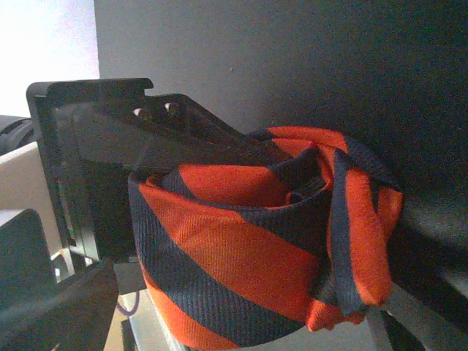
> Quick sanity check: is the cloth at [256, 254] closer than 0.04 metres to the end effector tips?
yes
